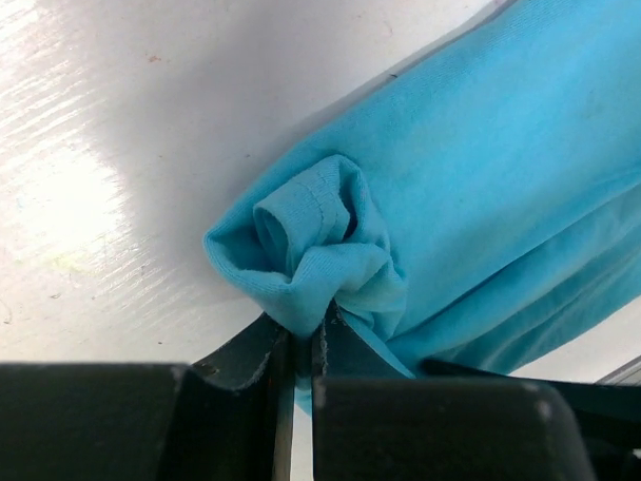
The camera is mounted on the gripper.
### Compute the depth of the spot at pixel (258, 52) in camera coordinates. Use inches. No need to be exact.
4

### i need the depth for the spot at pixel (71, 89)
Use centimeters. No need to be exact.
9

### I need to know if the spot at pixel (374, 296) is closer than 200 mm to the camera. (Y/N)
Y

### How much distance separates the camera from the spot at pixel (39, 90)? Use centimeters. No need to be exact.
9

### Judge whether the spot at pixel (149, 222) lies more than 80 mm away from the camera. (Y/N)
Y

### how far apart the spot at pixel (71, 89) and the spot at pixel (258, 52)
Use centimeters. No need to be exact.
4

